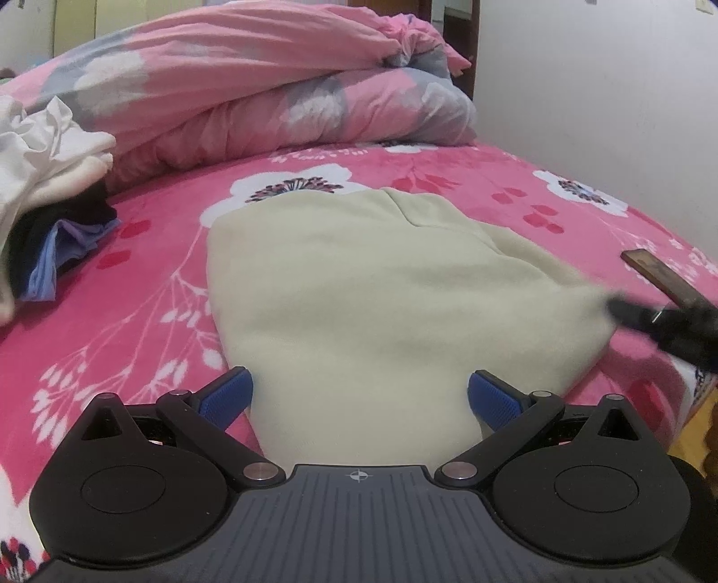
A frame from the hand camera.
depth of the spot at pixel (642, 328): 0.167 metres
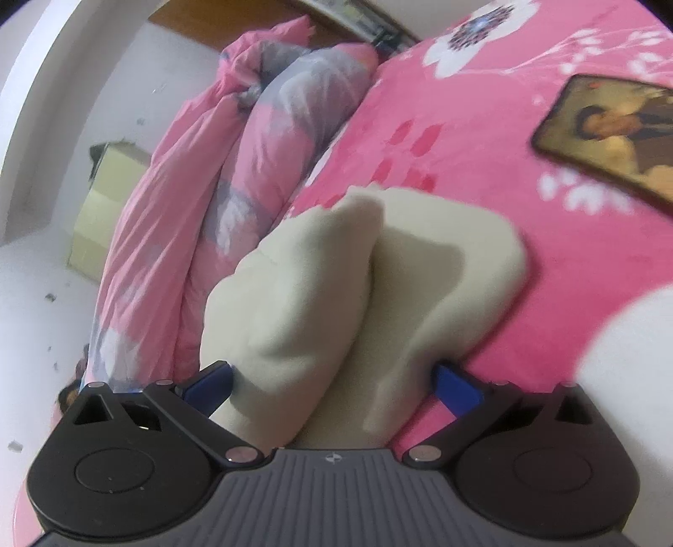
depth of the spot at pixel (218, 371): 0.113 metres
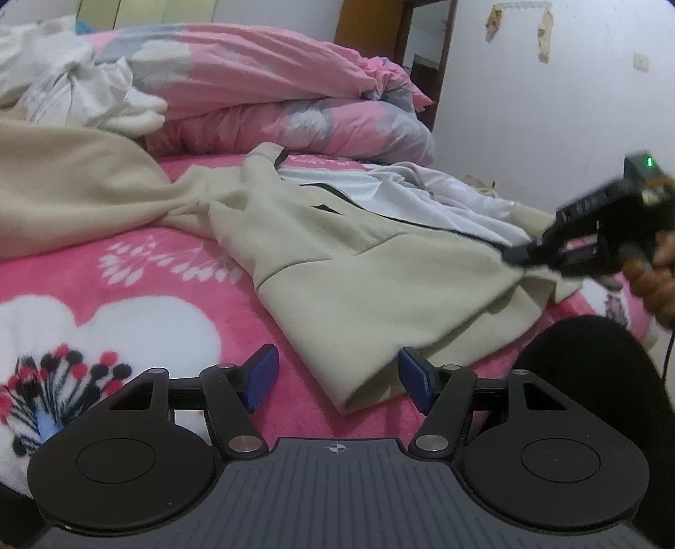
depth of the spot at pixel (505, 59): 1.383 metres
